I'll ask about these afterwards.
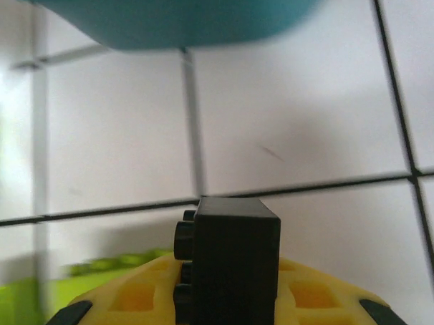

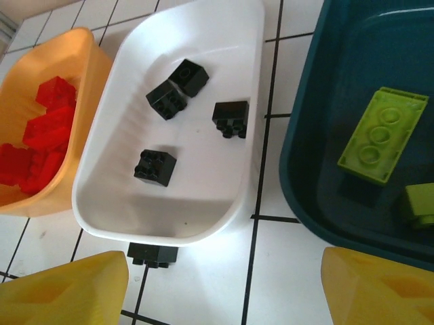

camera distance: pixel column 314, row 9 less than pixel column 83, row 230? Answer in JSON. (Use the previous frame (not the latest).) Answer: {"value": true}
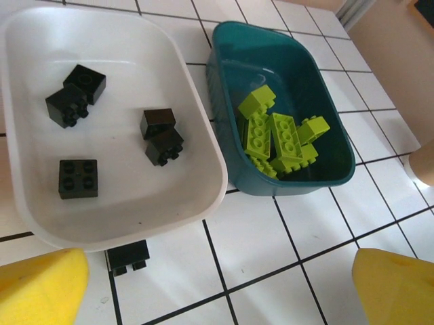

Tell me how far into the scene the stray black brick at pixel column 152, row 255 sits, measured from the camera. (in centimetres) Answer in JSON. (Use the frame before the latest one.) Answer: {"value_cm": 22.0}
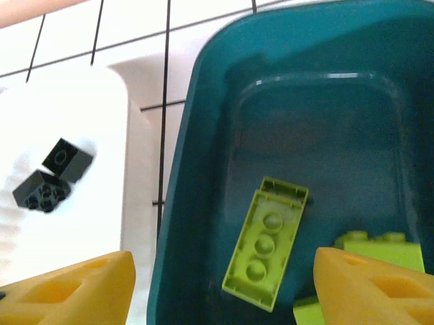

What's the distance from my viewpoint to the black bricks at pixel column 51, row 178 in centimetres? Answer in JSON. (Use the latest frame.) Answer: {"value_cm": 24.6}
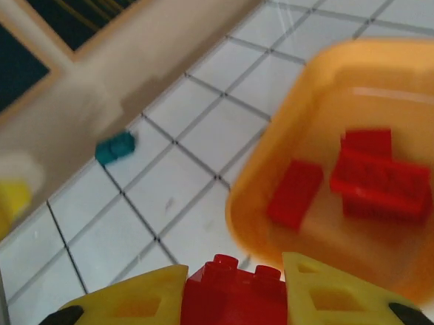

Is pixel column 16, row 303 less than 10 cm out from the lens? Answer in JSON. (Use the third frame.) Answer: {"value": true}
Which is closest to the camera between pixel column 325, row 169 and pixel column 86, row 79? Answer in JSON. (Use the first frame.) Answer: {"value": "pixel column 325, row 169"}
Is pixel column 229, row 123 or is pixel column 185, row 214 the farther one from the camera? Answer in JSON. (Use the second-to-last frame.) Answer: {"value": "pixel column 229, row 123"}
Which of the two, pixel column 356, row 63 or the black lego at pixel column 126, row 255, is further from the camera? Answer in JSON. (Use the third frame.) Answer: {"value": "pixel column 356, row 63"}
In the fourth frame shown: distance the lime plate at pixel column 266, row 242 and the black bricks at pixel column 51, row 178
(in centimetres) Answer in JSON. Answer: {"value_cm": 20.3}
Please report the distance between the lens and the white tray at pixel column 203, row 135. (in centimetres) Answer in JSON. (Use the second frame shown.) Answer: {"value_cm": 28.2}
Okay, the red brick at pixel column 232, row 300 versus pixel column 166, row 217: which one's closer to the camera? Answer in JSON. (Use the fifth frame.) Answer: {"value": "red brick at pixel column 232, row 300"}
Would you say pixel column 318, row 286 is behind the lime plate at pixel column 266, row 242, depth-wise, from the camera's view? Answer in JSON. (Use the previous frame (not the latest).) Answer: {"value": false}
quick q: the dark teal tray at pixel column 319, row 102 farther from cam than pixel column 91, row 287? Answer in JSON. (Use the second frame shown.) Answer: {"value": true}
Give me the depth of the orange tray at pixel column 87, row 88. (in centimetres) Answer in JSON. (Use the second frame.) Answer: {"value_cm": 29.9}
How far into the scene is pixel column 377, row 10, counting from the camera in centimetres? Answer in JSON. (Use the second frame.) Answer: {"value_cm": 24.7}
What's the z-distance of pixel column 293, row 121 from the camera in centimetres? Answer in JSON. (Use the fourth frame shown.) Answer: {"value_cm": 22.0}
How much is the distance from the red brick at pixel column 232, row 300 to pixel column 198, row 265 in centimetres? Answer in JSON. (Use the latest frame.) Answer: {"value_cm": 23.0}
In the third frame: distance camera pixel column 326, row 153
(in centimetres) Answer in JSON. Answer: {"value_cm": 35.8}
